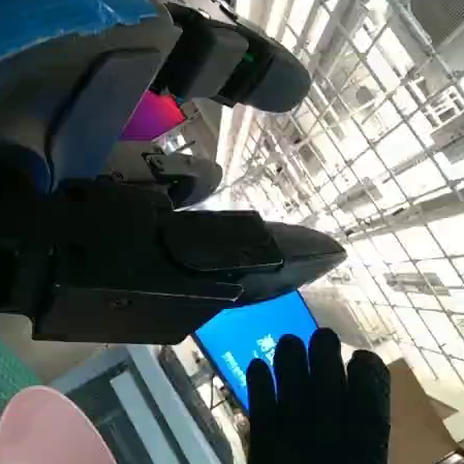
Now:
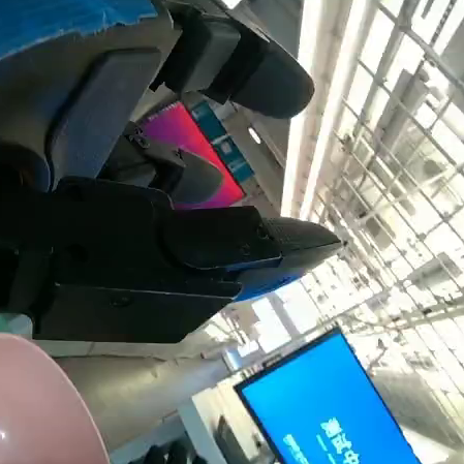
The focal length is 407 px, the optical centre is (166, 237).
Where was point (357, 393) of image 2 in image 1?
[290, 311]
